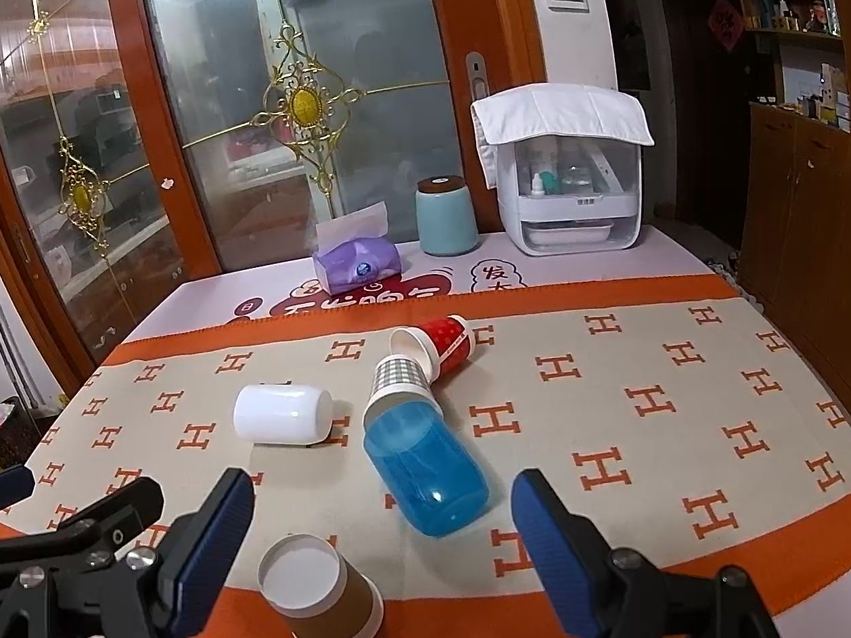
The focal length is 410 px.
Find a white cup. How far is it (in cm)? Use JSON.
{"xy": [283, 415], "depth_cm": 40.1}
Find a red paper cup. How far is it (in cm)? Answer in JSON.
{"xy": [442, 341], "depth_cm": 43.8}
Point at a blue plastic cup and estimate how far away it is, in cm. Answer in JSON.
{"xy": [425, 469], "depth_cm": 30.7}
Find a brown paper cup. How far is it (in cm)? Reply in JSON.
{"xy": [329, 601], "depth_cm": 20.9}
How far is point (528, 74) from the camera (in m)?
0.622
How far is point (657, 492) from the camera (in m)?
0.288
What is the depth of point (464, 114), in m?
0.707
